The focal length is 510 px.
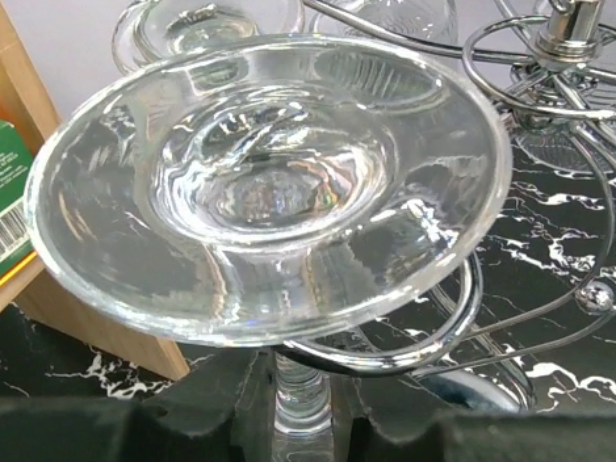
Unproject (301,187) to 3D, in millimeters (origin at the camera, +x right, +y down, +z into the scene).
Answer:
(-1, -8, 90)

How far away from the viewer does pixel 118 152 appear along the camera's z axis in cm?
8.7

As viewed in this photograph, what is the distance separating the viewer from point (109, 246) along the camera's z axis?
7.7cm

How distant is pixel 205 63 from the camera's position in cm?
9.9

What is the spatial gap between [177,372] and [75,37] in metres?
0.370

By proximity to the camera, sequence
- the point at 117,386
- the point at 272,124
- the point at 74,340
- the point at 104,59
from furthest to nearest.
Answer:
the point at 104,59 → the point at 74,340 → the point at 117,386 → the point at 272,124

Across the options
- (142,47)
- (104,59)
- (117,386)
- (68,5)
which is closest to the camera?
(142,47)

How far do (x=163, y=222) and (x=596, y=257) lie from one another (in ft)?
1.689

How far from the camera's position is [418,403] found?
0.077 m

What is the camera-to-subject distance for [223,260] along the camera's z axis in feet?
0.261

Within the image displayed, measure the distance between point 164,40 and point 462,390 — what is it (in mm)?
343

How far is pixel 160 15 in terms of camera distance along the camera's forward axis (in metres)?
0.159

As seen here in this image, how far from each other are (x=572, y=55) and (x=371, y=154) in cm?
9.0

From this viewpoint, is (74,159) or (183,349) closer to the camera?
(74,159)

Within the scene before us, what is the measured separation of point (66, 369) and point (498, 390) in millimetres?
385

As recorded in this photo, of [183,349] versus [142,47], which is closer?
[142,47]

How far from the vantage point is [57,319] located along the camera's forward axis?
48.4 centimetres

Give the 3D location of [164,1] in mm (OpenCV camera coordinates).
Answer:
(-44, -71, 160)

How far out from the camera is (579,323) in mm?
451

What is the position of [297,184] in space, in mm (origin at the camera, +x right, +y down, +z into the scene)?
(-2, -8, 90)

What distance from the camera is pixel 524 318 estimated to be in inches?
17.82

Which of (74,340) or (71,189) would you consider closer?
(71,189)
